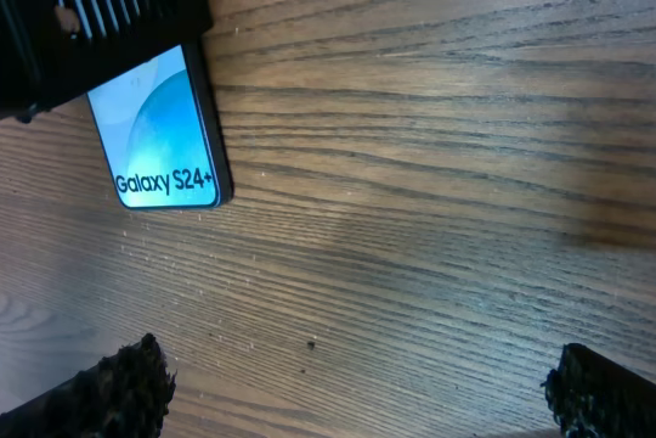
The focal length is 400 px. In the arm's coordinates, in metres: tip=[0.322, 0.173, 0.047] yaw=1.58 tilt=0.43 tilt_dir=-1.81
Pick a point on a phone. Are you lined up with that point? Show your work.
Phone: at (154, 105)
Where the gripper would land: (432, 268)
Offset right in the image ≈ -0.126 m
Offset up in the image ≈ 0.054 m
Image right, in the arm's axes = (cos(yaw), sin(yaw)) = (cos(1.58), sin(1.58)) = (-0.009, 1.000)
Image up, in the arm's axes = (-sin(yaw), cos(yaw)) = (-1.000, -0.009)
Move = offset right * image right + offset up * image up = -0.126 * (-0.009, 1.000) + 0.054 * (-1.000, -0.009) = (-0.053, -0.126) m
New position = tip + move = (0.322, 0.173) + (-0.053, -0.126) = (0.269, 0.047) m
Distance to move = sqrt((-0.053)^2 + (-0.126)^2) = 0.137 m
Lined up (within 0.02 m)? 0.137 >= 0.02, so no
